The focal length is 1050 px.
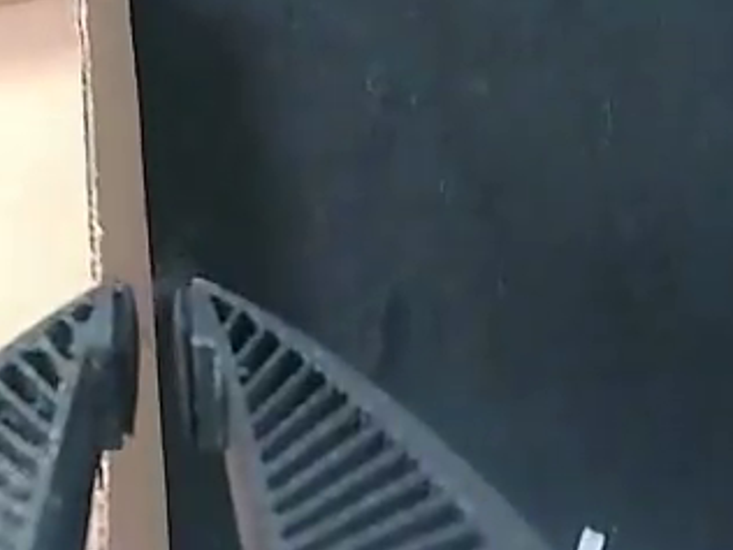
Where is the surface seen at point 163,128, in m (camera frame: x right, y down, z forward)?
(-0.046, -0.033, 0.236)

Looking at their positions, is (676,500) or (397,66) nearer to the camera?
(676,500)

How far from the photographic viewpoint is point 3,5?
0.818 ft

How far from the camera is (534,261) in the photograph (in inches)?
8.60

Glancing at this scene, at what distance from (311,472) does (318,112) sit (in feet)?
0.470

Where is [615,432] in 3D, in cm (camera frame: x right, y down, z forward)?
(4.5, 2.9, 20.6)

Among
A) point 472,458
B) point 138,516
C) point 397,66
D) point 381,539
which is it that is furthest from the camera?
point 397,66

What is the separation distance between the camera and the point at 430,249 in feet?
0.725

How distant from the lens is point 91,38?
182 mm

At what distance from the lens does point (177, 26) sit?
24.5cm

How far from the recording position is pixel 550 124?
0.228 meters

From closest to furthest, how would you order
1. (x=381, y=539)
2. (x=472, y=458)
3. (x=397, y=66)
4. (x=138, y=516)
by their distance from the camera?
(x=381, y=539) < (x=138, y=516) < (x=472, y=458) < (x=397, y=66)

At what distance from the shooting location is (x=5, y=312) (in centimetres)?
22.2

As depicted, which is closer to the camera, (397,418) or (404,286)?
(397,418)

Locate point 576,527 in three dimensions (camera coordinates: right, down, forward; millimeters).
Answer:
(37, 45, 201)

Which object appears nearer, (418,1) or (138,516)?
(138,516)

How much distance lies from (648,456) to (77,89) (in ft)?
0.475

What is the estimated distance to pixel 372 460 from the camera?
103 mm

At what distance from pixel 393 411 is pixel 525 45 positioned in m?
0.145

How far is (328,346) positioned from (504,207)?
4.7cm

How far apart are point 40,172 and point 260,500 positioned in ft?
0.507

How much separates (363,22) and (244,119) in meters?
0.036

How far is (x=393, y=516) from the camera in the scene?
0.323ft
